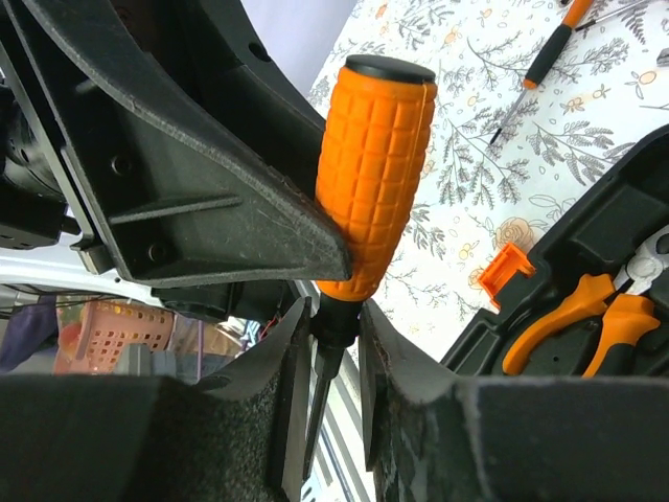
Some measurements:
Quick one: depth of point (152,172)?
12.6 cm
Which one is more distant from the lens: point (119,190) or point (555,197)?
point (555,197)
what's the real distance point (140,74) to point (555,197)
25.8 cm
Find the distance between point (650,176) and the camera.
21.2 cm
Estimate depth: point (457,302).
31.3 cm
What is the distance between the camera and point (262,95)?
13.3 cm
What is the distance between the camera and point (140,74)?
10.8 cm
